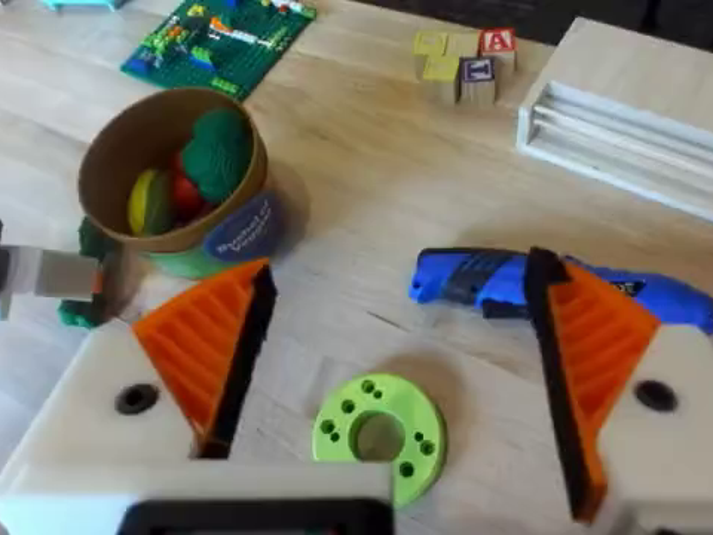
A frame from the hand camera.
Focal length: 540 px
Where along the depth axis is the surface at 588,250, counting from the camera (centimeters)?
Estimated at 44.0 centimeters.
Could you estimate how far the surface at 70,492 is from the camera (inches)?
3.9 inches from the camera.
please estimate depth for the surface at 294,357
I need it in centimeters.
Estimated at 43.9 centimeters.
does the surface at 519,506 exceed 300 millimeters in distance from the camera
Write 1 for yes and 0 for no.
1
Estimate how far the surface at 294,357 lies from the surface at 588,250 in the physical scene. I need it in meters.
Looks like 0.256 meters.
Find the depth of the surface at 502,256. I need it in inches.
16.0 inches.
